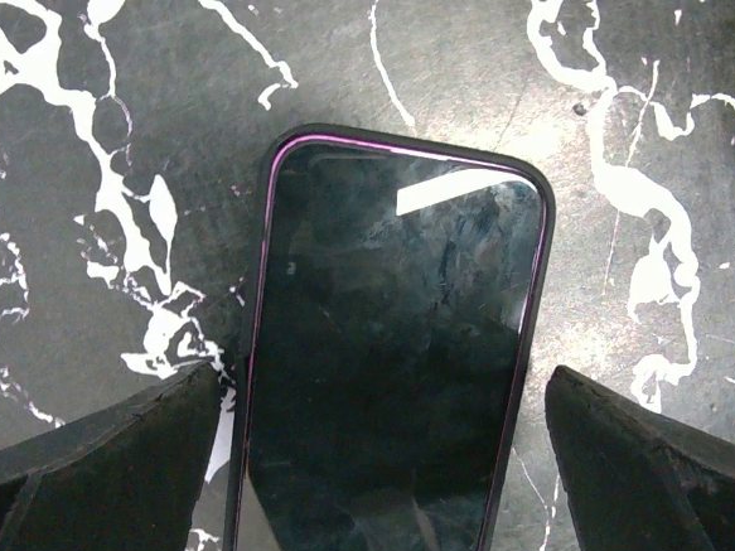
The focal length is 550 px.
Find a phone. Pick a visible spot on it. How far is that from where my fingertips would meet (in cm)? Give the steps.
Where the fingertips would meet: pixel (381, 372), depth ≈ 14.9 cm
Phone: pixel (409, 223), depth ≈ 13.7 cm
Ahead = object depth - fingertip depth = 13.7 - 14.9 = -1.2 cm
Right of the fingertips ≈ 0.7 cm
Down from the fingertips ≈ -3.9 cm
Distance = sqrt(ahead^2 + right^2 + down^2) = sqrt((-1.2)^2 + 0.7^2 + (-3.9)^2) = 4.1 cm
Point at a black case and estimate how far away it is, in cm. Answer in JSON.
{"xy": [457, 151], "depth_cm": 13.7}
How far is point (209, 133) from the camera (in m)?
0.138
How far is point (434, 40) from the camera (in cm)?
14.0
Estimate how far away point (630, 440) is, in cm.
9.6
